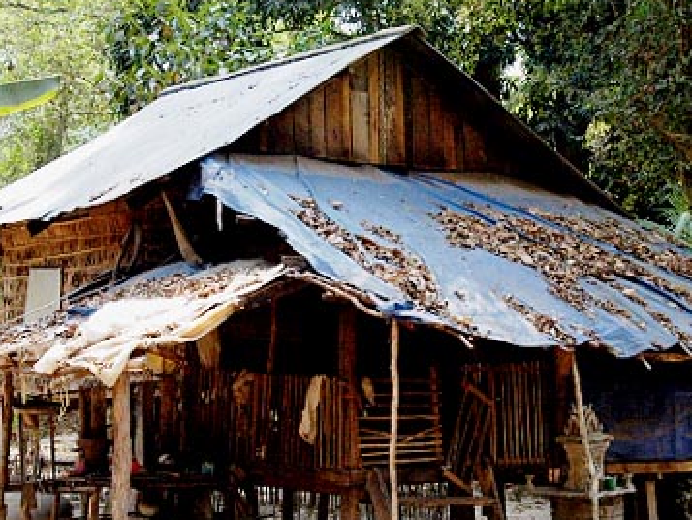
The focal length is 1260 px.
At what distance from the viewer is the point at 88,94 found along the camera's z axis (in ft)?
106

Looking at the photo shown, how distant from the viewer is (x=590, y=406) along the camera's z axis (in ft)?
38.0

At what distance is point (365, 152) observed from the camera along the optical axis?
45.4 feet

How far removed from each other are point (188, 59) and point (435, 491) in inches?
388

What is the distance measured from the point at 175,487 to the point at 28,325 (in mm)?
2226

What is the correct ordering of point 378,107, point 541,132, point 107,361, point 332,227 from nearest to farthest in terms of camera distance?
point 107,361 → point 332,227 → point 378,107 → point 541,132

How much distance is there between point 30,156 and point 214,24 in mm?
12471

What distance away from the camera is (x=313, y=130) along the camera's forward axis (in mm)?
13414

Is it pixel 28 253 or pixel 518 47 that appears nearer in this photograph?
pixel 28 253

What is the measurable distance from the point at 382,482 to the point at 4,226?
6311mm

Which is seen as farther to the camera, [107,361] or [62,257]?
[62,257]

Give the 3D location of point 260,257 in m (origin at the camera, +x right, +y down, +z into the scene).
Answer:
(-0.82, -0.03, 12.10)

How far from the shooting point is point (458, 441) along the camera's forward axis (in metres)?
12.0

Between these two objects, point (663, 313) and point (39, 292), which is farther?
point (39, 292)

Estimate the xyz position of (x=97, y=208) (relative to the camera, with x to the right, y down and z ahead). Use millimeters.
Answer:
(-2822, -584, 14361)

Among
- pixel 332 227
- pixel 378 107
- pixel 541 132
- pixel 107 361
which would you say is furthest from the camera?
pixel 541 132

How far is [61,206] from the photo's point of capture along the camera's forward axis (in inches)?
510

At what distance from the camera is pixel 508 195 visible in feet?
47.1

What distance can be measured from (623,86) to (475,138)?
2.00 meters

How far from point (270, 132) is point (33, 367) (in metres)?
3.95

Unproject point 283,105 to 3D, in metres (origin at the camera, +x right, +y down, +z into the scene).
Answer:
(-0.62, -1.54, 12.66)

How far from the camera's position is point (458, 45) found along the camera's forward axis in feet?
66.4

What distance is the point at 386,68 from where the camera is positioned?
14167 mm
